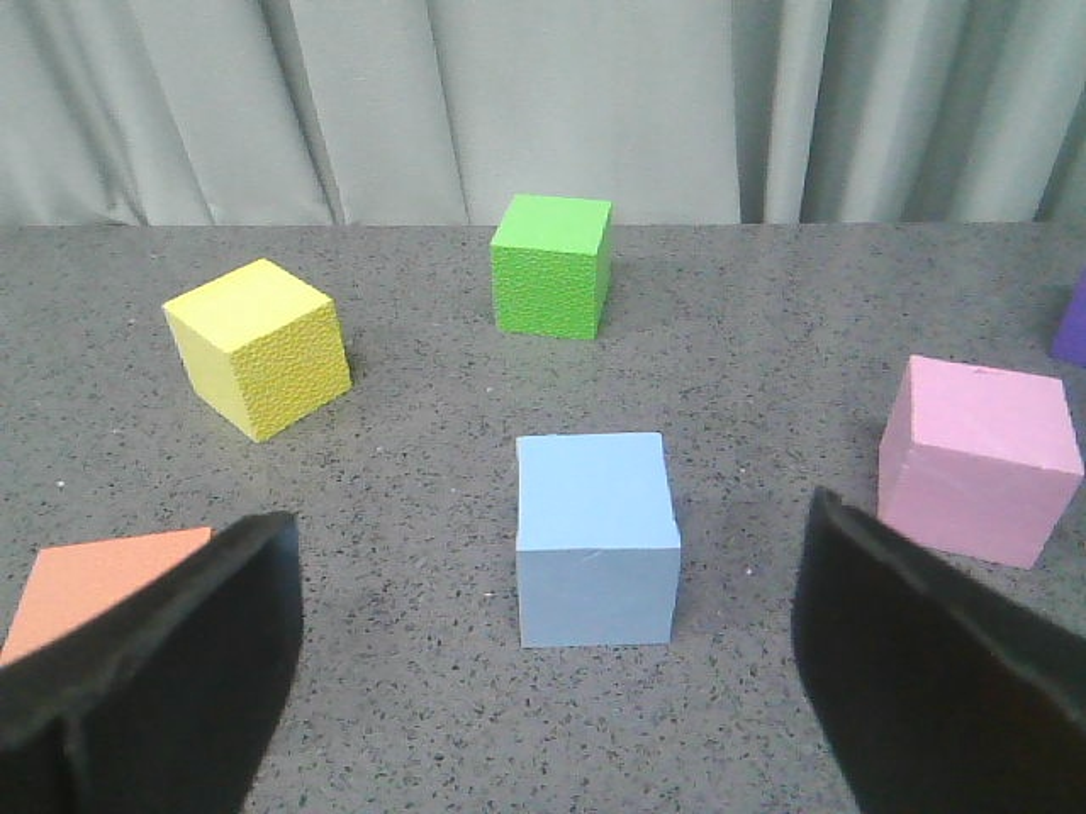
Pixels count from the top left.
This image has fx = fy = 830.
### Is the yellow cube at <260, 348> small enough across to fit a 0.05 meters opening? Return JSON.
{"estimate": false}

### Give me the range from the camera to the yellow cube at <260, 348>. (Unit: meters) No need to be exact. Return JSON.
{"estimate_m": 0.40}

